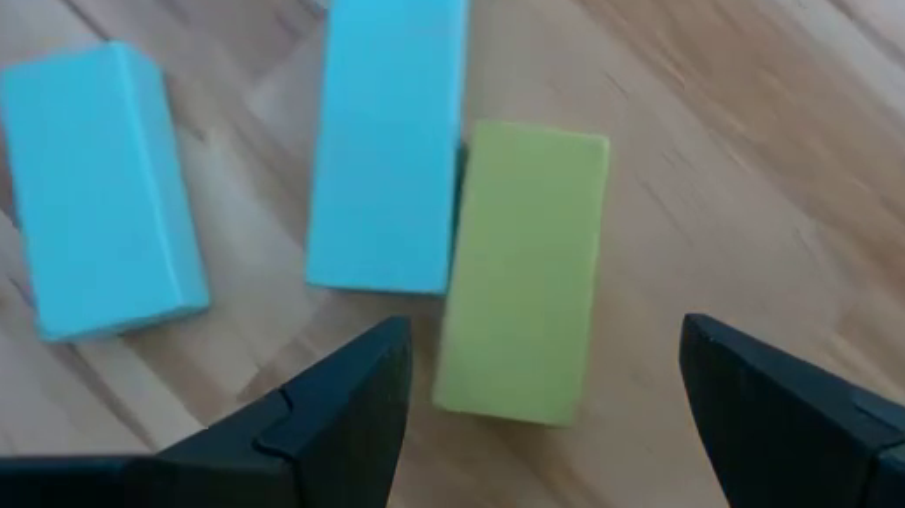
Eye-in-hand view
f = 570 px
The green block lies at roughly 12.0 centimeters from the camera.
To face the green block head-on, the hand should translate 0.4 centimeters to the left and 1.5 centimeters up.
